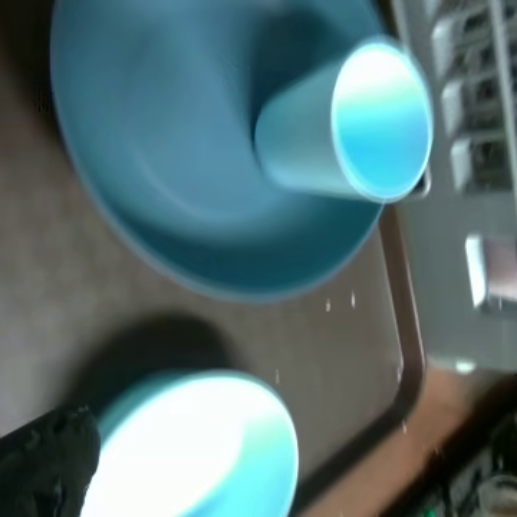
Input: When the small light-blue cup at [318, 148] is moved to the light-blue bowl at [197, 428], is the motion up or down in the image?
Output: down
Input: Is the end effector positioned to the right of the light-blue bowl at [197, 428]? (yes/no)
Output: yes
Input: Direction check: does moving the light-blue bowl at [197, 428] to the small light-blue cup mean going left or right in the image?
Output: right
